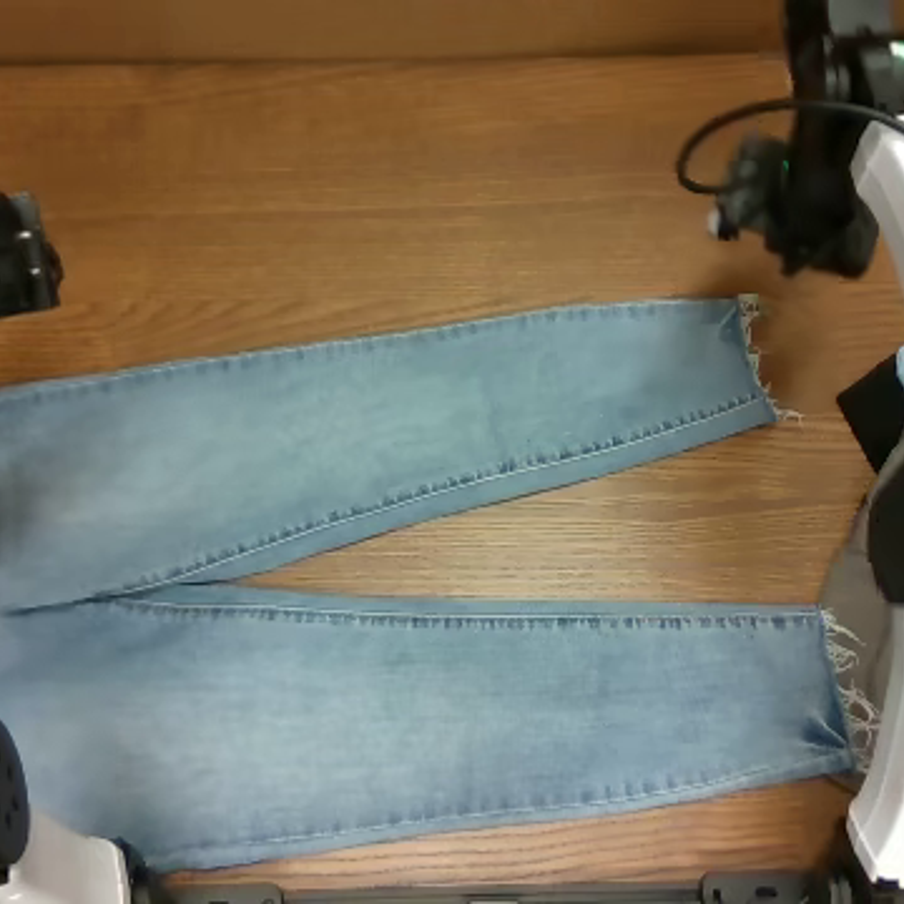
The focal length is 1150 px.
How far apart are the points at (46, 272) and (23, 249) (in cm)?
1.8
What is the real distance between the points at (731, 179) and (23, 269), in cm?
48.2
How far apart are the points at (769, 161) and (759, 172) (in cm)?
1.0
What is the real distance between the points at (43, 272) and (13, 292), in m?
0.03
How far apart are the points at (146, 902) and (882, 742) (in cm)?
44.5
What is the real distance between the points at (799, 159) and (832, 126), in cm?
8.0
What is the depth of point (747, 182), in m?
0.79
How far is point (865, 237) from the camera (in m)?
0.78
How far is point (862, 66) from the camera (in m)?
0.61
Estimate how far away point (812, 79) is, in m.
0.64
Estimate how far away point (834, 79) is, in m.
0.62
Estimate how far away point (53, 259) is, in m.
0.71
